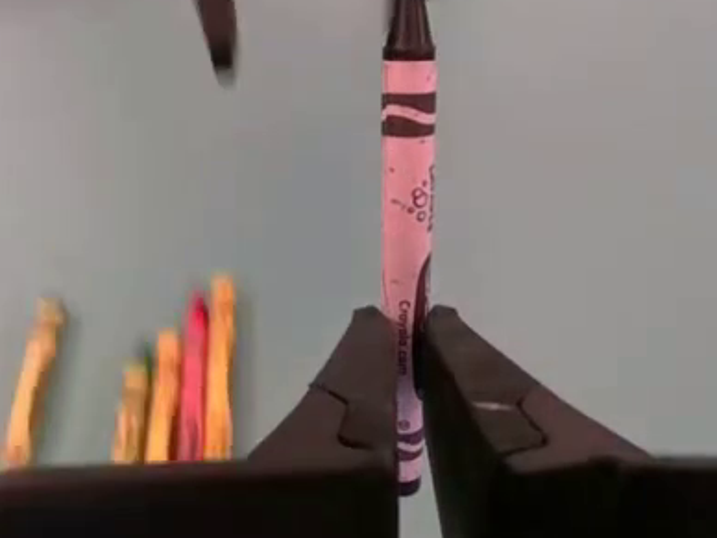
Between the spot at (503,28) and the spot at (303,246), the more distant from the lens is the spot at (503,28).
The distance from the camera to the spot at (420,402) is ninety-seven millimetres.
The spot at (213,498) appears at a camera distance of thirty-four millimetres.
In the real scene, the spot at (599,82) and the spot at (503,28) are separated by fifty-six millimetres, point to point.
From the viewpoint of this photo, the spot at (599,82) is two hundred eighty-four millimetres away.
